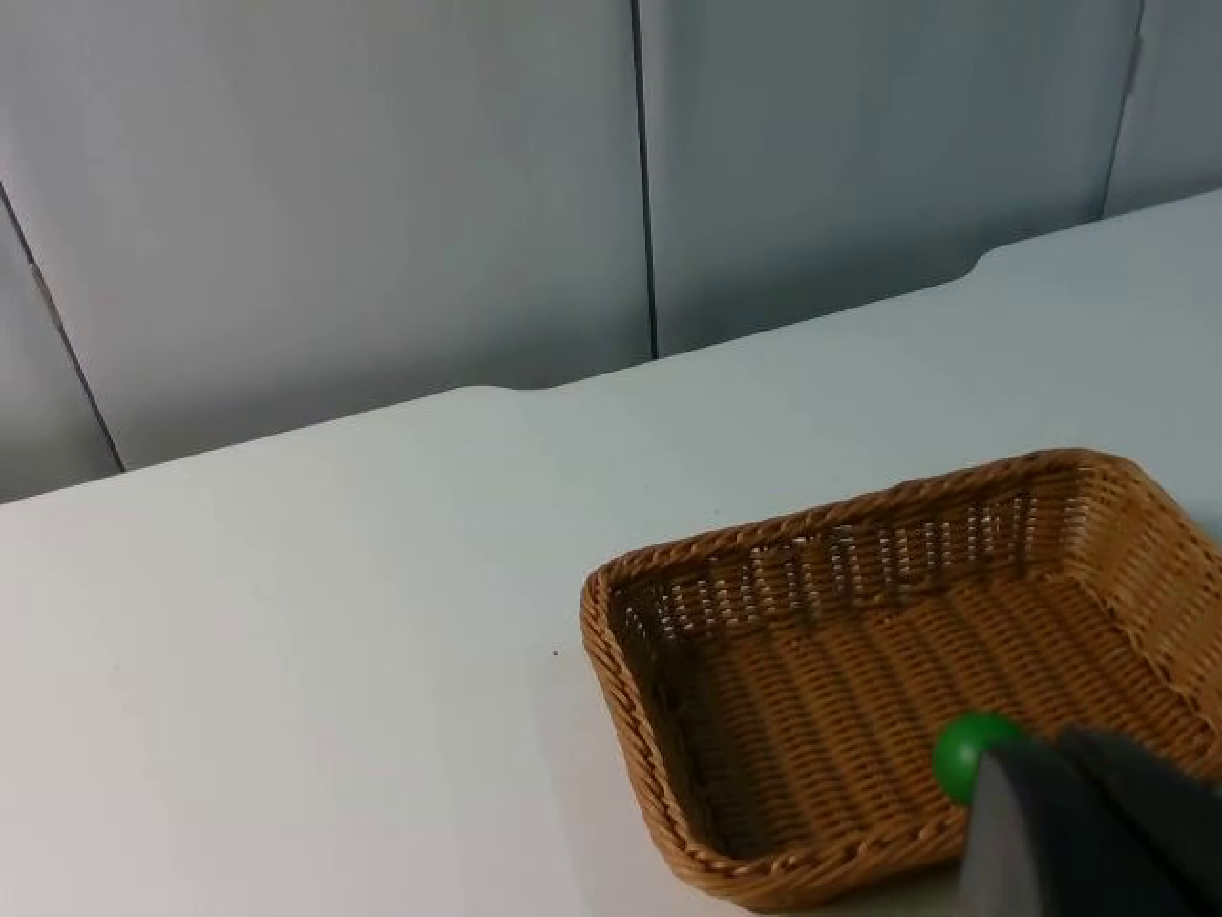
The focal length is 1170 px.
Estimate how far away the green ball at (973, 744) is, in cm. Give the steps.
Real size ≈ 3.9 cm
Edge pixels: (939, 786), (998, 715)
Size in the image = √((998 − 939)² + (786 − 715)²) = 92 px
Distance from the camera = focal length × real size ÷ size in the image = 1170 × 3.9 ÷ 92 = 49.6 cm
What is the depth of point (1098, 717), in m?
0.54
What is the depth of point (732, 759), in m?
0.54
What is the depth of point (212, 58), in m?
0.67
